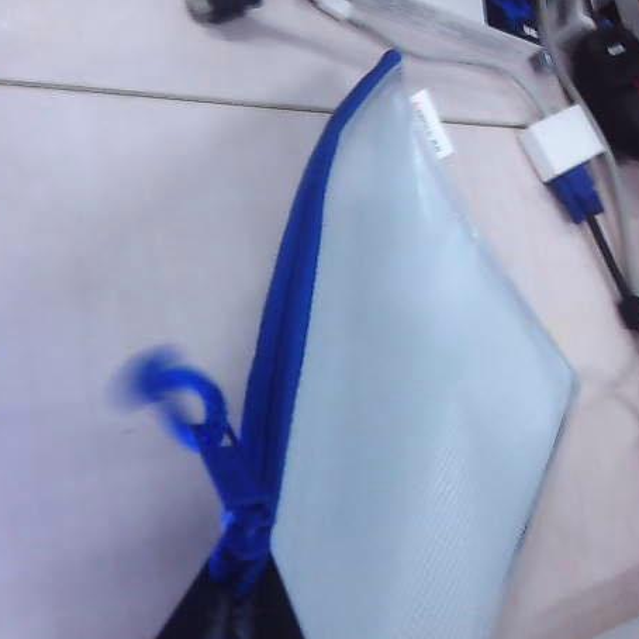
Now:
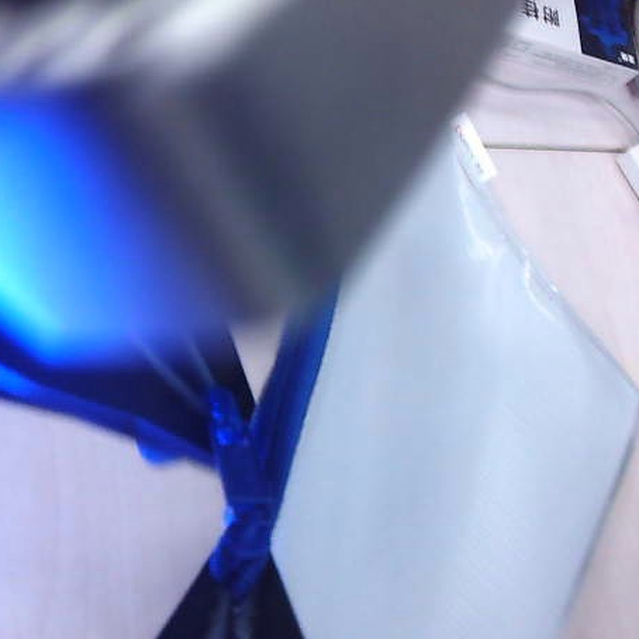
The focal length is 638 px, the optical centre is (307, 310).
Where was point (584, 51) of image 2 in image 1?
[489, 23]
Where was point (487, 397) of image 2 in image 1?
[391, 378]
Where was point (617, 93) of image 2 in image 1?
[520, 68]
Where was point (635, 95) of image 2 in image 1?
[537, 70]
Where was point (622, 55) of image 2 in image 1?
[525, 29]
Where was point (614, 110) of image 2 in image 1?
[517, 85]
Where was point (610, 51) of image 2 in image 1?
[513, 24]
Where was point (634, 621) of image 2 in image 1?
[531, 595]
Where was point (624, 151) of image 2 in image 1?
[525, 127]
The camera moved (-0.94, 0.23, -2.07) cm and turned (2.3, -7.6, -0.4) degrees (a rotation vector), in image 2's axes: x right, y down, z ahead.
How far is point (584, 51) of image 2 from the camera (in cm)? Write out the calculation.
In image 1: (489, 23)
Lens distortion: small
With the camera's turn undone = (489, 23) rotated by (-2.3, 7.6, 0.4) degrees = (583, 42)
Parallax in y = 42 − 51 = -9 px, too small to triangulate
Depth ≈ 42.8 cm
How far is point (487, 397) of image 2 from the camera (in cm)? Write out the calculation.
In image 1: (391, 378)
Lens distortion: small
With the camera's turn undone = (391, 378) rotated by (-2.3, 7.6, 0.4) degrees = (479, 407)
Parallax in y = 407 − 397 = 10 px
Pixels from centre = 407 − 310 = 97 px
Depth = (focal length × move down − pixels from centre × move ahead) / parallax = (638 × 0.23 − 97 × (-2.07)) / 10 = (146.74 − (-200.79)) / 10 = 347.53 / 10 = 34.8 cm
